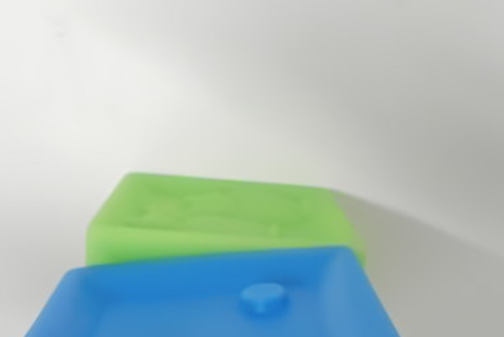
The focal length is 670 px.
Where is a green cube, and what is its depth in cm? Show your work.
Pixel: (157, 217)
Opposite edges: (93, 219), (344, 216)
Apparent size = √((344 - 93)² + (219 - 216)²) = 251 px
Actual size ≈ 5.6 cm
Depth = focal length × actual size / apparent size = 670 × 5.6 / 251 = 14.9 cm
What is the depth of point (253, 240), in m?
0.131
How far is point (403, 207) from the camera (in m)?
0.178
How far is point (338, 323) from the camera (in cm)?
9.8
